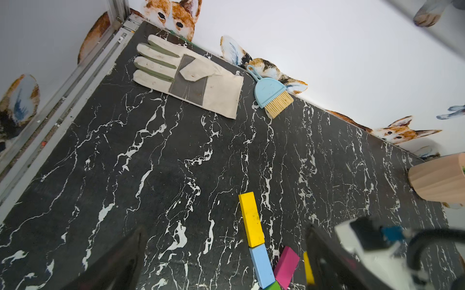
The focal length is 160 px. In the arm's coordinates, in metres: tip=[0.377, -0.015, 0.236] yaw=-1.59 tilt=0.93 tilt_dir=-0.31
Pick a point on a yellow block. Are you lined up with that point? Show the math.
Yellow block: at (255, 237)
Where the gripper would land if it went straight down: (183, 222)
Error right in the picture ≈ 0.135 m
Error up in the picture ≈ -0.026 m
Picture right, in the arm's axes = (cos(yaw), sin(yaw)) = (cos(-1.59), sin(-1.59)) = (-0.019, -1.000)
Picture up, in the arm's axes = (-sin(yaw), cos(yaw)) = (1.000, -0.019)
Move = error right × picture right + error up × picture up = 0.135 × (-0.019, -1.000) + (-0.026) × (1.000, -0.019) = (-0.029, -0.135) m
Goal = tip + move = (0.377, -0.015) + (-0.029, -0.135) = (0.348, -0.150) m
Length of the move = √((-0.029)² + (-0.135)²) = 0.138 m
Lined up (within 0.02 m)? 0.138 ≥ 0.02, so no
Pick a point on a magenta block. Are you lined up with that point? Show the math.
Magenta block: at (288, 262)
Where the gripper would land if it went straight down: (183, 222)
Error right in the picture ≈ 0.201 m
Error up in the picture ≈ -0.069 m
Picture right, in the arm's axes = (cos(yaw), sin(yaw)) = (cos(-1.59), sin(-1.59)) = (-0.019, -1.000)
Picture up, in the arm's axes = (-sin(yaw), cos(yaw)) = (1.000, -0.019)
Move = error right × picture right + error up × picture up = 0.201 × (-0.019, -1.000) + (-0.069) × (1.000, -0.019) = (-0.073, -0.200) m
Goal = tip + move = (0.377, -0.015) + (-0.073, -0.200) = (0.304, -0.215) m
Length of the move = √((-0.073)² + (-0.200)²) = 0.213 m
Lined up (within 0.02 m)? 0.213 ≥ 0.02, so no
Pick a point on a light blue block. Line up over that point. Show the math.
Light blue block: at (260, 260)
Where the gripper would land if it went straight down: (183, 222)
Error right in the picture ≈ 0.142 m
Error up in the picture ≈ -0.062 m
Picture right, in the arm's axes = (cos(yaw), sin(yaw)) = (cos(-1.59), sin(-1.59)) = (-0.019, -1.000)
Picture up, in the arm's axes = (-sin(yaw), cos(yaw)) = (1.000, -0.019)
Move = error right × picture right + error up × picture up = 0.142 × (-0.019, -1.000) + (-0.062) × (1.000, -0.019) = (-0.065, -0.141) m
Goal = tip + move = (0.377, -0.015) + (-0.065, -0.141) = (0.312, -0.156) m
Length of the move = √((-0.065)² + (-0.141)²) = 0.155 m
Already lined up (within 0.02 m)? 0.155 ≥ 0.02, so no
